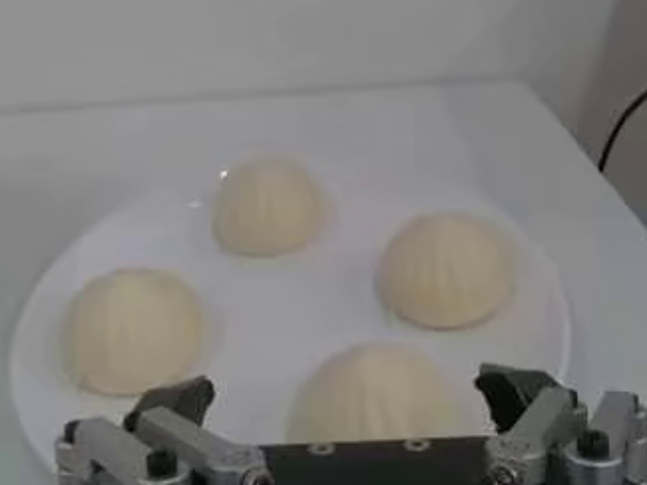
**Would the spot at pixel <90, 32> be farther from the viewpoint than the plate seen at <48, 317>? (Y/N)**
Y

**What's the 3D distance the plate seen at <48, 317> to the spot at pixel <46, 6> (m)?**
0.382 m

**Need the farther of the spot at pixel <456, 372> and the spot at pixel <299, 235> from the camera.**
the spot at pixel <299, 235>

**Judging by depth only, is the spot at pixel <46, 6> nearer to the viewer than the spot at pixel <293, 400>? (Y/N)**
N

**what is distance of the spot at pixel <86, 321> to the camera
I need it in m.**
0.373 m

